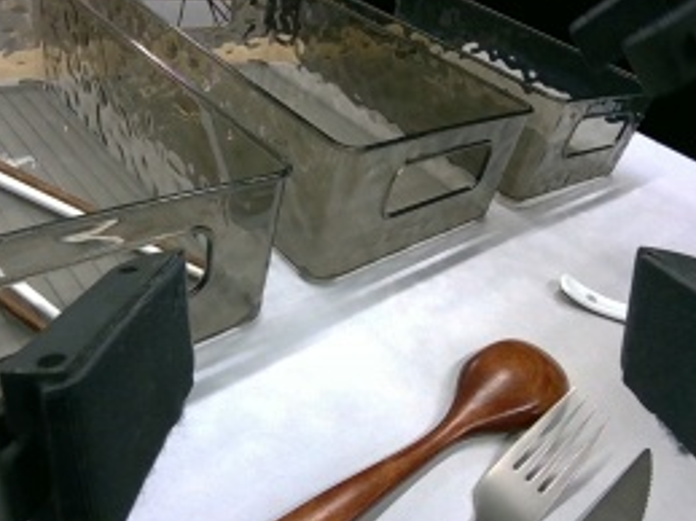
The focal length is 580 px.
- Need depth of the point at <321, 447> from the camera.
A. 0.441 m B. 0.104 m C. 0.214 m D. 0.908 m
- C. 0.214 m
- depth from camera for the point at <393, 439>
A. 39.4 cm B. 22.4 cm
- B. 22.4 cm
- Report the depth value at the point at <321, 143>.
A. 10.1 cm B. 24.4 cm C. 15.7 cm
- B. 24.4 cm
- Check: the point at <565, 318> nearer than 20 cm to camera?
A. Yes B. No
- B. No
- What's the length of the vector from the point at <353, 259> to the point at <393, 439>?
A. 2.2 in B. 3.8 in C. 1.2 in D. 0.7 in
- B. 3.8 in
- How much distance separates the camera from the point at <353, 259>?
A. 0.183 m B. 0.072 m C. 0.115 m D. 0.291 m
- D. 0.291 m
